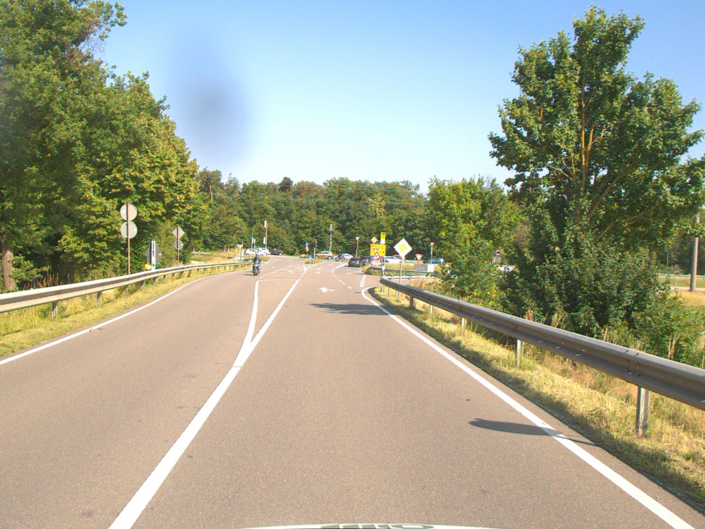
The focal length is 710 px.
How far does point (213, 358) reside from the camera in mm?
10893

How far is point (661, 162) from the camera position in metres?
15.6

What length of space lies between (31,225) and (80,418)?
16002 mm

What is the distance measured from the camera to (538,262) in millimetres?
17111

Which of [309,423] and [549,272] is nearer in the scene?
[309,423]

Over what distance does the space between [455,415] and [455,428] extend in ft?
1.78

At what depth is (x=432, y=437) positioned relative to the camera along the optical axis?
6.30 metres

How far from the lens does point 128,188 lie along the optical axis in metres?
37.4

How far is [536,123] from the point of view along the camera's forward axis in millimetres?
17186

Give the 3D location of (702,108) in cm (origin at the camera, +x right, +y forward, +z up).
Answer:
(745, 1528, 317)

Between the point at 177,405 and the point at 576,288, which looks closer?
the point at 177,405

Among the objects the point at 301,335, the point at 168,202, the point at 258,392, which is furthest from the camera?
the point at 168,202

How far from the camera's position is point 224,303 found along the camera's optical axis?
2305 cm

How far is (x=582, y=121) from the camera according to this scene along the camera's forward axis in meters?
16.8

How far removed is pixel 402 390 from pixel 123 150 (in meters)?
14.5

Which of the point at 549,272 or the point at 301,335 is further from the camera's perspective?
the point at 549,272

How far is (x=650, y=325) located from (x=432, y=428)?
364 inches

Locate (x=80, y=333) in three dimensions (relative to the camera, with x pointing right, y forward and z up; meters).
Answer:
(-5.26, 13.69, -1.28)

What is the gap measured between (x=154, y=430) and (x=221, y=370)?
10.8ft

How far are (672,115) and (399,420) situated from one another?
11.9 metres

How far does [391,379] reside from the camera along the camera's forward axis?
9.31 meters

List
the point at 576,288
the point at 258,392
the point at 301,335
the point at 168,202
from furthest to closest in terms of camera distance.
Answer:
1. the point at 168,202
2. the point at 576,288
3. the point at 301,335
4. the point at 258,392

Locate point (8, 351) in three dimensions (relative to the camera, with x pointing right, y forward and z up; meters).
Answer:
(-5.37, 11.02, -1.29)
